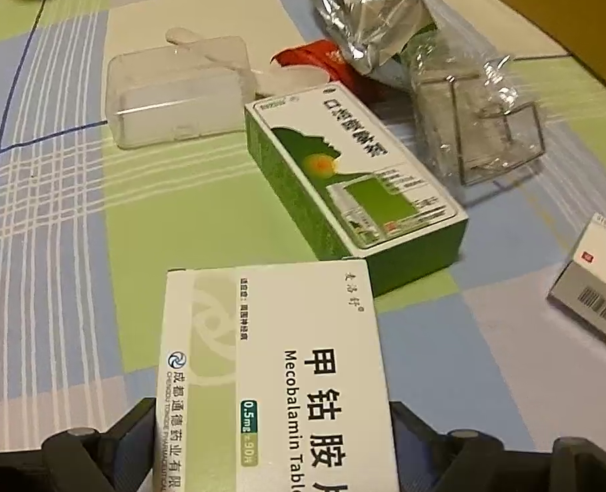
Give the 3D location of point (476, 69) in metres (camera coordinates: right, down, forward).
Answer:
(0.099, -0.102, 0.261)

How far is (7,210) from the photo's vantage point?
0.795 feet

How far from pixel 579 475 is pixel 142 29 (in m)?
0.40

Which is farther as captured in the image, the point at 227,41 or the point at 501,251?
the point at 227,41

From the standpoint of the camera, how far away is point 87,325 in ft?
0.66

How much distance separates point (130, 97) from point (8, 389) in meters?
0.20

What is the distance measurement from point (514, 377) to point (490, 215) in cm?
8.9

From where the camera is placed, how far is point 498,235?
23.5cm

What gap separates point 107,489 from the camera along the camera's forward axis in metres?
0.07

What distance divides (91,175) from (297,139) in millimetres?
118

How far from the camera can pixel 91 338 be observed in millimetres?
197

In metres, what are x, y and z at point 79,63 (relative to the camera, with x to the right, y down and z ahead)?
(-0.165, -0.141, 0.330)

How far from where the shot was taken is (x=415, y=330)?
202mm

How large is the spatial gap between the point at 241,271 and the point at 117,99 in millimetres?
194

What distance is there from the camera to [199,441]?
13.2 cm

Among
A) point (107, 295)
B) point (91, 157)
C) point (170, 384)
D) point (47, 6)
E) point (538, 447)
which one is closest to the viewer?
point (170, 384)

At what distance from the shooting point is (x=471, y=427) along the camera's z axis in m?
0.17

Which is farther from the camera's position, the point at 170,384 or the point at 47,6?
the point at 47,6

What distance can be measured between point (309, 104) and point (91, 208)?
125mm

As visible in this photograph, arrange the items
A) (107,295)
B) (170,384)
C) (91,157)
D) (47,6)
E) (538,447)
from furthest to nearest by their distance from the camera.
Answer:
(47,6) → (91,157) → (107,295) → (538,447) → (170,384)

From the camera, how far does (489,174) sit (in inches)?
9.49

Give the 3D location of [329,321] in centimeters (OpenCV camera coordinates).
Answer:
(0.8, 2.4, 15.5)
